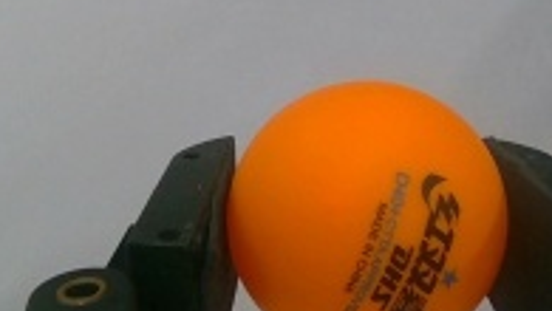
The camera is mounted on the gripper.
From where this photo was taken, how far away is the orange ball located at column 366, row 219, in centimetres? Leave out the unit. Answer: 7.8
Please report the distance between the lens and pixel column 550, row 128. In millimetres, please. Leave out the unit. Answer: 210
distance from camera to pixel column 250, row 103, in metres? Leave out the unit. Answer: 0.210
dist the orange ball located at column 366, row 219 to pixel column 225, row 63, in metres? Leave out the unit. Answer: 0.153
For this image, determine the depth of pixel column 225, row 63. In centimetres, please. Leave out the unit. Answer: 22.2
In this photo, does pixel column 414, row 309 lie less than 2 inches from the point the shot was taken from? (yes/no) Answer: no
